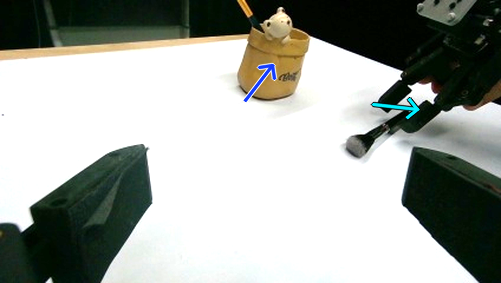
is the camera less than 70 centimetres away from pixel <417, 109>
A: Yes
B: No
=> A
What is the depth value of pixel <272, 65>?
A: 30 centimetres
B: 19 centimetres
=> A
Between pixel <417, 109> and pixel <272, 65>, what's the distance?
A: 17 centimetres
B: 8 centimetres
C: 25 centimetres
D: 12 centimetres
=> A
